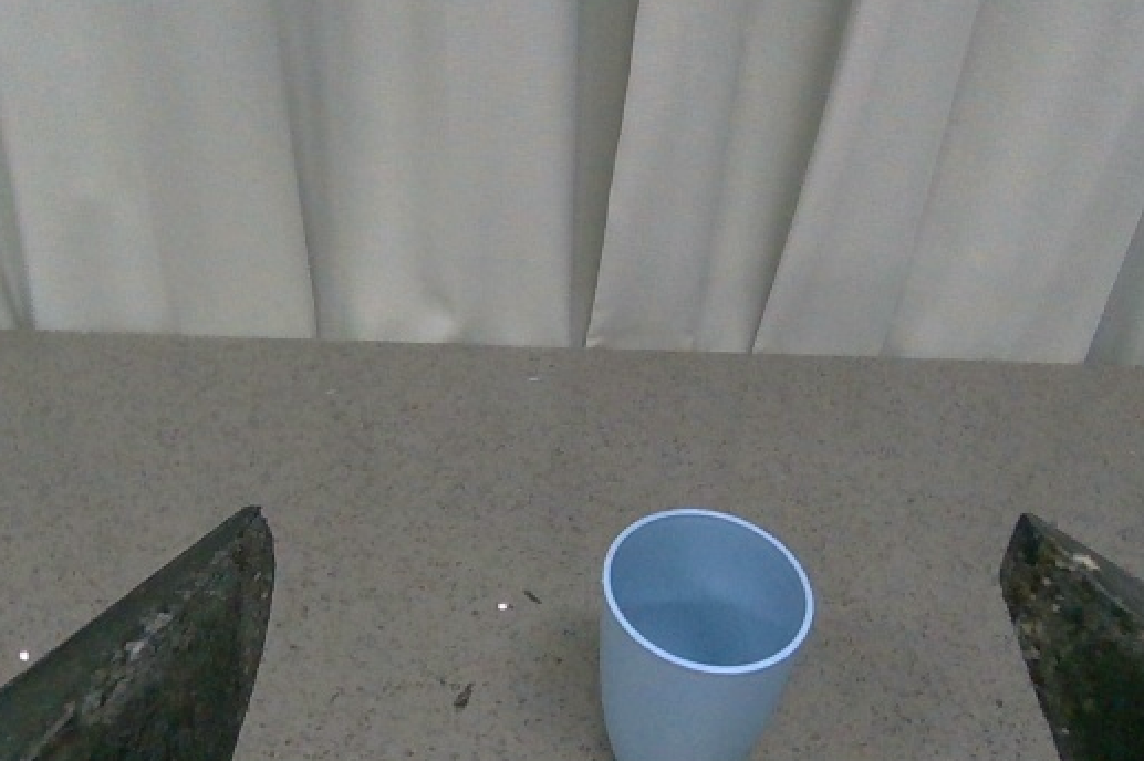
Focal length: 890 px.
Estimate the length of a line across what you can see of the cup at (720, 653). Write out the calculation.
Actual span ~ 7.1 cm
Endpoints: (600, 653), (797, 653)
Span in pixels = 797 - 600 = 197 px
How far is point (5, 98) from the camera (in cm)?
55.0
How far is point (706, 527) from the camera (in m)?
0.359
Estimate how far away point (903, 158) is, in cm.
58.1
